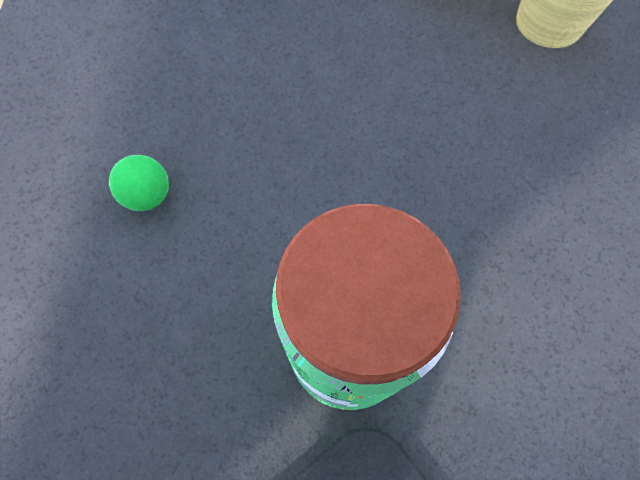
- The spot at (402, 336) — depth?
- About 17.1cm.
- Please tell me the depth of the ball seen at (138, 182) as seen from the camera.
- About 31.6cm.
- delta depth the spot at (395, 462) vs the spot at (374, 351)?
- About 10.4cm.
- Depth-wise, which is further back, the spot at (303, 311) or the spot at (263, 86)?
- The spot at (263, 86).
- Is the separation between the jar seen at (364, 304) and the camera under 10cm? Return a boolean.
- False
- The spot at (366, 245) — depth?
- About 18.5cm.
